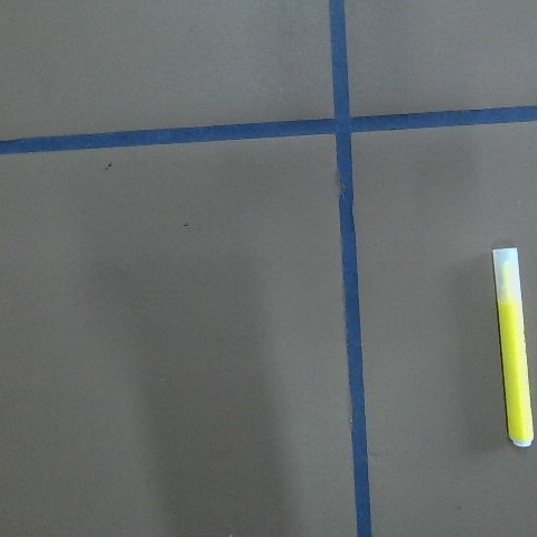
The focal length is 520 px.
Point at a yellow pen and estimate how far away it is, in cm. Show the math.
Location: (509, 297)
Edges: (505, 248), (522, 446)
Size in pixels = √((522 − 505)² + (446 − 248)²) = 199 px
Physical size ≈ 13.4 cm
Depth = focal length × physical size / size in pixels = 520 × 13.4 / 199 = 35.0 cm
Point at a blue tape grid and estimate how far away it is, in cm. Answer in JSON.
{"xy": [340, 125], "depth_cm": 34.6}
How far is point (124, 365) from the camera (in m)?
0.355
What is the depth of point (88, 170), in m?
0.350
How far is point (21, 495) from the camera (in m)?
0.360
